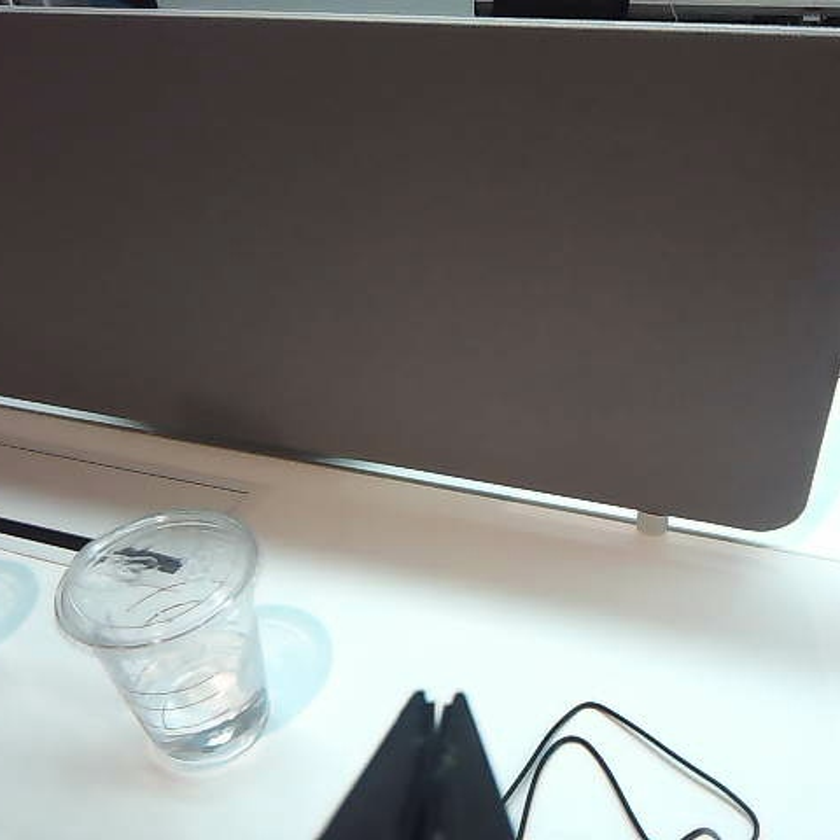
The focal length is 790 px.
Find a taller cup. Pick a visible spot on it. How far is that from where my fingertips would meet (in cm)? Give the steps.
Where the fingertips would meet: at (443, 727), depth ≈ 9.6 cm
Taller cup: at (167, 632), depth ≈ 37.6 cm
Forward = object depth − fingertip depth = 37.6 − 9.6 = 28.0 cm
Right of the fingertips ≈ -15.6 cm
Down from the fingertips ≈ 6.4 cm
Distance = √(forward² + right² + down²) = √(28.0² + (-15.6)² + 6.4²) = 32.7 cm
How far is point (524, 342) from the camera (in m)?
0.533
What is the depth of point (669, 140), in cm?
43.4
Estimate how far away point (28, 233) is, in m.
0.608
